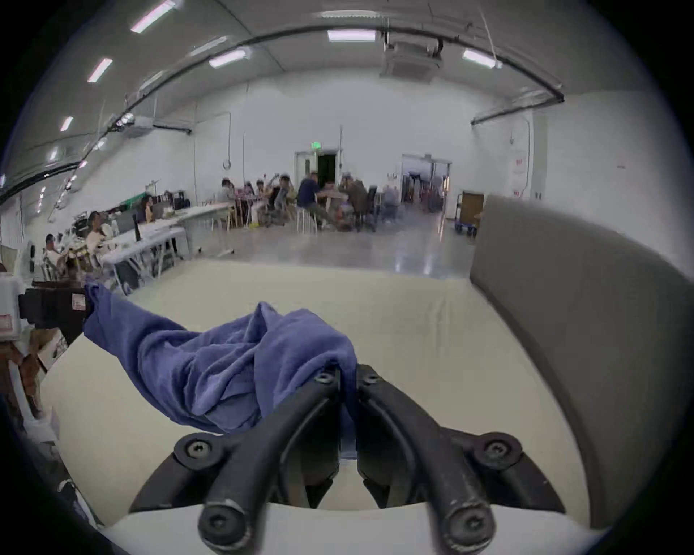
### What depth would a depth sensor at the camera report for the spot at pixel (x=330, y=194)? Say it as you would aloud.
Three hundred eighty-one centimetres

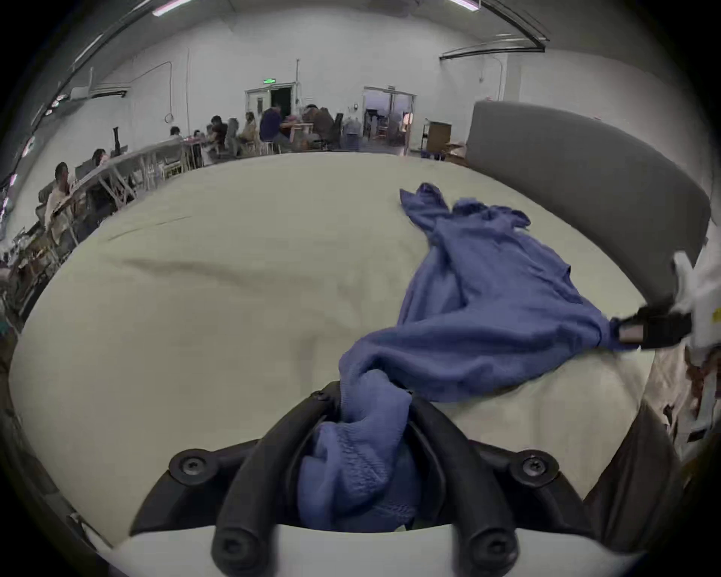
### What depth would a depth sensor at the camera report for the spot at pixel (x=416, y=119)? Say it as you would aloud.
Five hundred thirty-nine centimetres

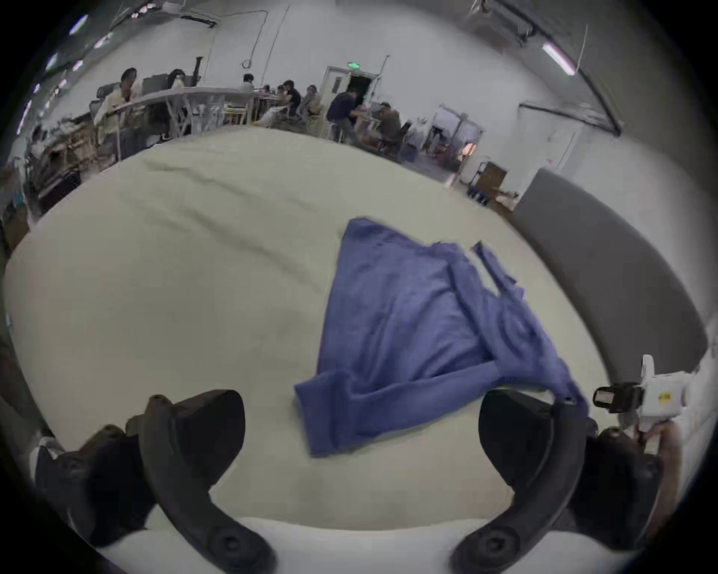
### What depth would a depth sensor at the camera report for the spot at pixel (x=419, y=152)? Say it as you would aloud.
Four hundred ninety-six centimetres

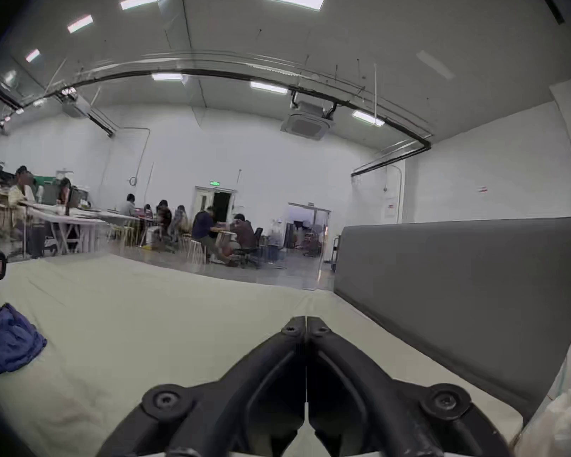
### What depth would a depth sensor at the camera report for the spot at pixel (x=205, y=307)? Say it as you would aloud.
Eighty-one centimetres

